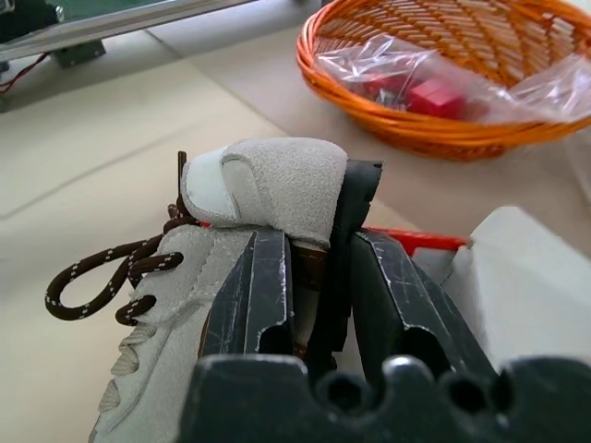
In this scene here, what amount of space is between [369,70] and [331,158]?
8.25 inches

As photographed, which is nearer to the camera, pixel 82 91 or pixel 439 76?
pixel 439 76

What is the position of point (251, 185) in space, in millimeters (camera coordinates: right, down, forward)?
(-11, -10, 100)

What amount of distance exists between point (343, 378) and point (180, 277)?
0.231 feet

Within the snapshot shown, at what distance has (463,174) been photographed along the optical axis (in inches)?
12.13

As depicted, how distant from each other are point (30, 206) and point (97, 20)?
0.629 ft

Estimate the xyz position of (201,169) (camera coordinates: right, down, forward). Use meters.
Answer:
(-0.027, -0.016, 0.109)

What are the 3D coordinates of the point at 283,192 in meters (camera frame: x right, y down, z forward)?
(-0.002, -0.008, 0.096)

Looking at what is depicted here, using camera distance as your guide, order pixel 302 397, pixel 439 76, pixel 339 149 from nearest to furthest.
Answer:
pixel 302 397
pixel 339 149
pixel 439 76

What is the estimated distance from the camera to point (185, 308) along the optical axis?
0.107 meters

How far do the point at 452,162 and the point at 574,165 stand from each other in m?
0.099

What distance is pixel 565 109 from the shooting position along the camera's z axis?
0.746 ft

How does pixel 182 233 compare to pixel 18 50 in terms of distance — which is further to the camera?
pixel 18 50

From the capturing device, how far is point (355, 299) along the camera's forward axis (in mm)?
92

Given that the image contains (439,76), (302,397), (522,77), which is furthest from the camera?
(522,77)

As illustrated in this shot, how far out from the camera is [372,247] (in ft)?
0.277

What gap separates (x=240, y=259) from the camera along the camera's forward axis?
0.086 metres

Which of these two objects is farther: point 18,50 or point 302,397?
point 18,50

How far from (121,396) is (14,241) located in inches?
8.83

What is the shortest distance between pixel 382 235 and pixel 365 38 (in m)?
0.375

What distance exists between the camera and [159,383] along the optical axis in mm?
104

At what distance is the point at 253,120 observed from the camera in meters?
0.361

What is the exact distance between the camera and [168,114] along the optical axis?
14.53 inches
